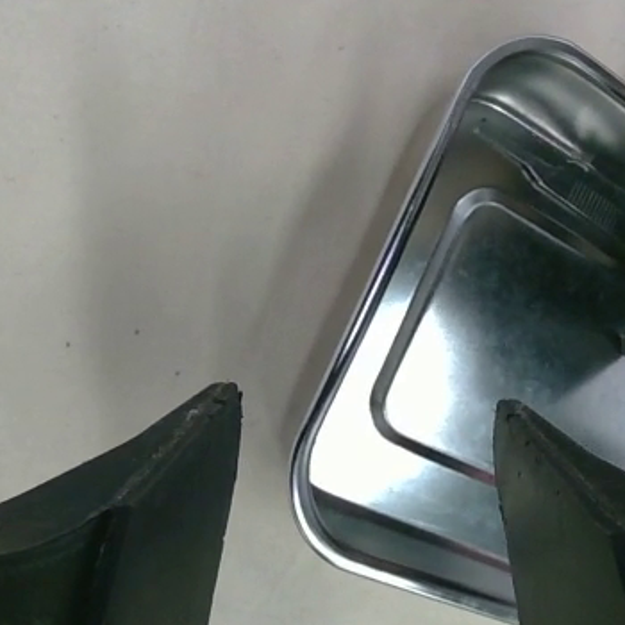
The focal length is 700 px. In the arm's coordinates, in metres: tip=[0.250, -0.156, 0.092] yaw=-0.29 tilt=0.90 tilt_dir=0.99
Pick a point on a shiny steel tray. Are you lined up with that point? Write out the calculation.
Shiny steel tray: pixel (565, 211)
Going straight down, the gripper lands at: (286, 375)
Offset right in the image ≈ 0.100 m
Offset up in the image ≈ 0.058 m
Image right, in the arm's axes = (cos(yaw), sin(yaw)) = (cos(-0.29), sin(-0.29)) = (0.958, -0.286)
Image up, in the arm's axes = (-sin(yaw), cos(yaw)) = (0.286, 0.958)
Move = offset right × image right + offset up × image up = 0.100 × (0.958, -0.286) + 0.058 × (0.286, 0.958) = (0.112, 0.027) m
Target = tip + move = (0.250, -0.156) + (0.112, 0.027) = (0.362, -0.129) m
Length of the move = √(0.112² + 0.027²) = 0.115 m
Lined up (within 0.02 m)? 0.115 ≥ 0.02, so no
